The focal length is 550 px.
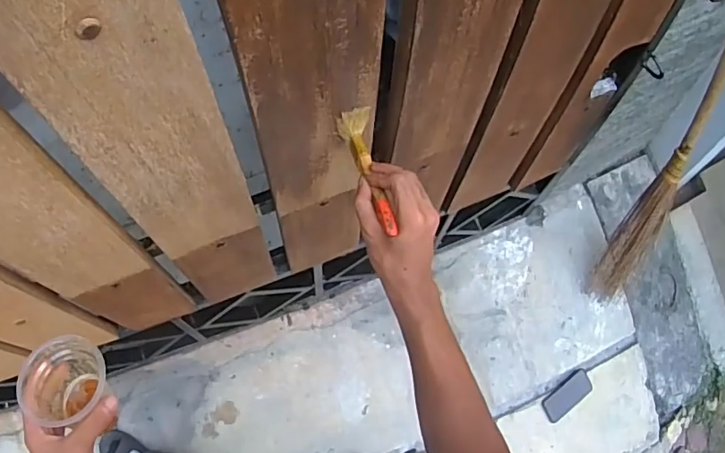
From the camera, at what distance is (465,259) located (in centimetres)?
151.4

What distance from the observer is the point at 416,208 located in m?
0.537

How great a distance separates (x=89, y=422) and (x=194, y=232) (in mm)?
328

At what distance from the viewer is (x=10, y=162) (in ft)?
1.300

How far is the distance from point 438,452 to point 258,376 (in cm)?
98.9

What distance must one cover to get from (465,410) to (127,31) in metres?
0.413

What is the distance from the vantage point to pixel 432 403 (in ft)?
1.610

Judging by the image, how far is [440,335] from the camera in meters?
0.522

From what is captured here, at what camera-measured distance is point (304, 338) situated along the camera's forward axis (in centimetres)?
141.5

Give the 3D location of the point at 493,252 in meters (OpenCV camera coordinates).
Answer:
(0.374, 0.066, 1.526)

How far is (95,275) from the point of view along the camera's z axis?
681 mm

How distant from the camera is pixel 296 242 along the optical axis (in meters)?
0.914

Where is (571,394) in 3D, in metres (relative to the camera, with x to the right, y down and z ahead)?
(0.637, 0.457, 1.477)

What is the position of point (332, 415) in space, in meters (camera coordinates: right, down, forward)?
(-0.063, 0.483, 1.371)

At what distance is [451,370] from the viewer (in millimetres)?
498
